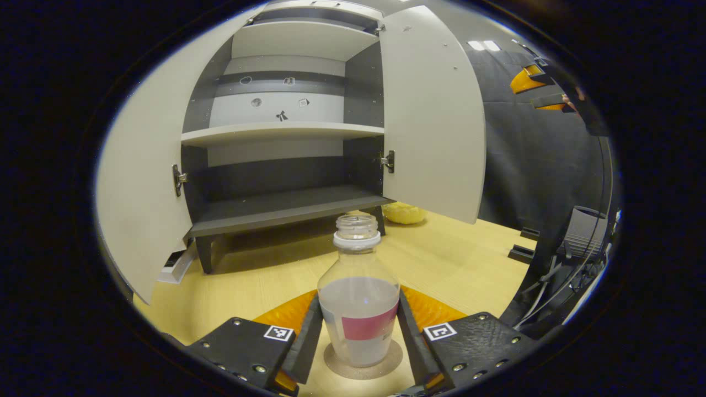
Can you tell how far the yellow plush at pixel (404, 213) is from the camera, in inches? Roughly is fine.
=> Estimated at 22 inches.
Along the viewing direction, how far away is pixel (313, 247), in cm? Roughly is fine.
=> Approximately 45 centimeters.
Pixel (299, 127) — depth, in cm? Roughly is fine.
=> Approximately 31 centimeters.
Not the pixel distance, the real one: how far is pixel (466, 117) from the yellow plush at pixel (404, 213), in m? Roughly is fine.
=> Straight line: 0.40 meters.
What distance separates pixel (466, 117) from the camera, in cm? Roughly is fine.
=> That's 23 centimeters.
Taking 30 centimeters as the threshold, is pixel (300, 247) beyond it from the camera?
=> Yes
